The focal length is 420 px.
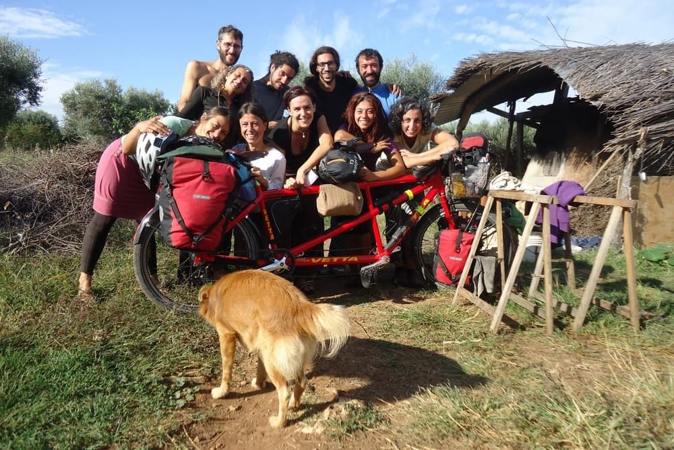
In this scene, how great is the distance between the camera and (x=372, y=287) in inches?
183

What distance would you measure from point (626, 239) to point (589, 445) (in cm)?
183

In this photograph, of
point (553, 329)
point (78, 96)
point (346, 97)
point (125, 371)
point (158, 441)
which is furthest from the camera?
point (78, 96)

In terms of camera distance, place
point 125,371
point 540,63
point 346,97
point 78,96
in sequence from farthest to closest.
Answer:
point 78,96
point 540,63
point 346,97
point 125,371

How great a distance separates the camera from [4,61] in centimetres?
1975

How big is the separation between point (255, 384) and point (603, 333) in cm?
269

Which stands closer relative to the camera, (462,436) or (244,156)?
(462,436)

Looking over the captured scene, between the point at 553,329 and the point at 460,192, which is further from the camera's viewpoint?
the point at 460,192

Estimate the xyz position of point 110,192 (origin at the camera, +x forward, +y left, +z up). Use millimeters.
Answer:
(3598, 1928, 276)

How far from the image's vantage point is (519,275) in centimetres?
477

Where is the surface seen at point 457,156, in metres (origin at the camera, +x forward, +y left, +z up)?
(4.09, -1.17, 0.66)

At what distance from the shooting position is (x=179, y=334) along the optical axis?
3213mm

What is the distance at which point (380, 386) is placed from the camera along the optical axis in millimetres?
2785

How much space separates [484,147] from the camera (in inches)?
165

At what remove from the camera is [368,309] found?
4.07 metres

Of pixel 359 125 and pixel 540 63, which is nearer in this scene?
pixel 359 125

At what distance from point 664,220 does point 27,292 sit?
8.21 meters

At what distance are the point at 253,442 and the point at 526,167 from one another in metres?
12.5

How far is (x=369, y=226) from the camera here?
14.6 ft

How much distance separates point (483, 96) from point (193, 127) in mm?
9397

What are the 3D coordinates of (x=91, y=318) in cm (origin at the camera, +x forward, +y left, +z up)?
(318, 185, -70)

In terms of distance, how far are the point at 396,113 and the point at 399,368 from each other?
8.39ft

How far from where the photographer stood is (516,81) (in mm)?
10273
